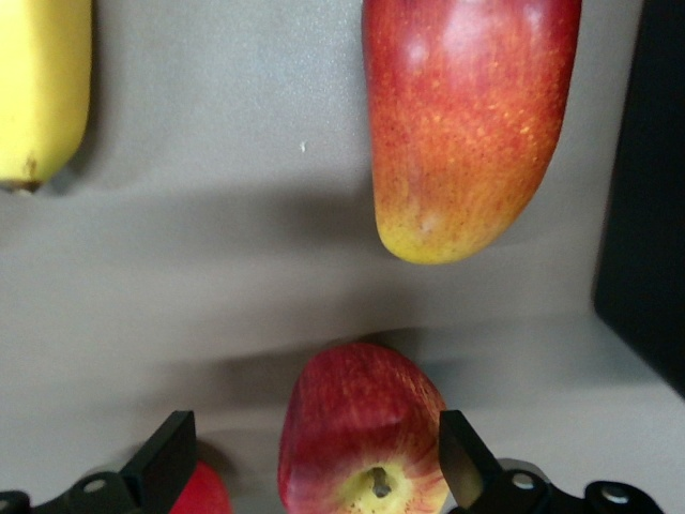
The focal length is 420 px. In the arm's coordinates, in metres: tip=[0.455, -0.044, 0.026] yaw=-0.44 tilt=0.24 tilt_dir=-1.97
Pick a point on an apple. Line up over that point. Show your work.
Apple: pixel (365, 443)
Spot straight below the gripper: (319, 418)
Error right in the picture ≈ 0.017 m
Error up in the picture ≈ 0.009 m, ignoring height (the point only appears below the landing spot because of the viewpoint)
Picture right, in the arm's axes = (cos(yaw), sin(yaw)) = (cos(-0.44), sin(-0.44)) = (0.905, -0.426)
Picture up, in the arm's axes = (-sin(yaw), cos(yaw)) = (0.426, 0.905)
Move = error right · picture right + error up · picture up = 0.017 · (0.905, -0.426) + 0.009 · (0.426, 0.905) = (0.019, 0.001) m
Goal = tip + move = (0.455, -0.044) + (0.019, 0.001) = (0.474, -0.043) m
Length of the move = √(0.019² + 0.001²) = 0.019 m
Lined up to begin with (within 0.02 m)? 0.019 < 0.02, so yes
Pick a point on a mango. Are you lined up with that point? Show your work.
Mango: pixel (466, 122)
Spot straight below the gripper: (319, 418)
Error right in the picture ≈ 0.045 m
Error up in the picture ≈ 0.111 m
Picture right, in the arm's axes = (cos(yaw), sin(yaw)) = (cos(-0.44), sin(-0.44)) = (0.905, -0.426)
Picture up, in the arm's axes = (-sin(yaw), cos(yaw)) = (0.426, 0.905)
Move = error right · picture right + error up · picture up = 0.045 · (0.905, -0.426) + 0.111 · (0.426, 0.905) = (0.088, 0.081) m
Goal = tip + move = (0.455, -0.044) + (0.088, 0.081) = (0.543, 0.037) m
Length of the move = √(0.088² + 0.081²) = 0.120 m
Lined up (within 0.02 m)? 0.120 ≥ 0.02, so no
